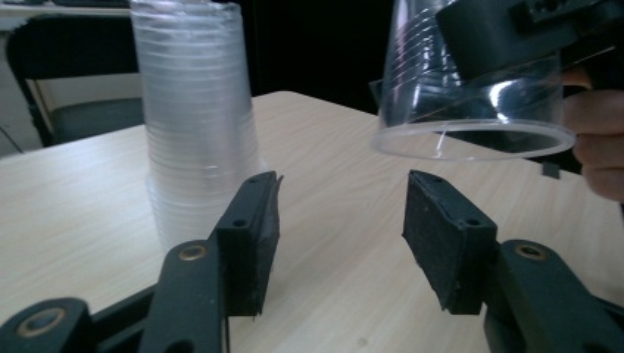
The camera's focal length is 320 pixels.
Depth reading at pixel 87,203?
About 31.5 cm.
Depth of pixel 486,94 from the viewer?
About 10.1 cm.
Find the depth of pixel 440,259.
About 8.2 cm.
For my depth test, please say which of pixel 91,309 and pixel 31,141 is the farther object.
Pixel 31,141.
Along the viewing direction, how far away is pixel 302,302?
About 22.8 cm.
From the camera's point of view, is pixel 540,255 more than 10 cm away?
No.
